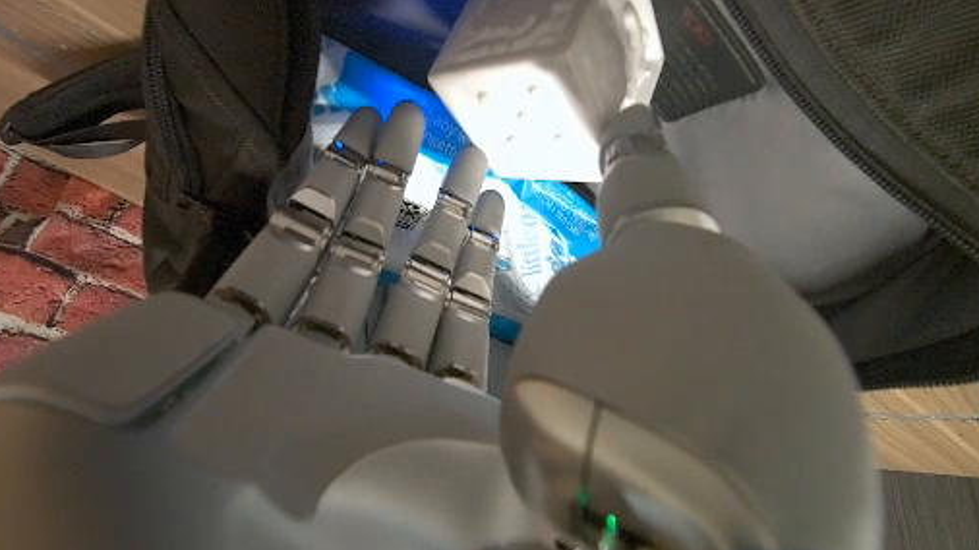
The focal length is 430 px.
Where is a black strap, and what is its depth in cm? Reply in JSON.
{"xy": [55, 121], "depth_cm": 33.5}
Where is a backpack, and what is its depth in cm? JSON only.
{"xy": [858, 4], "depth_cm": 10.0}
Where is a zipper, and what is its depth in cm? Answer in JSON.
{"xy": [832, 132], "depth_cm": 11.3}
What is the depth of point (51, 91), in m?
0.32
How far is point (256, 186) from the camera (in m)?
0.19
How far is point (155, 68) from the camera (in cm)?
16.1
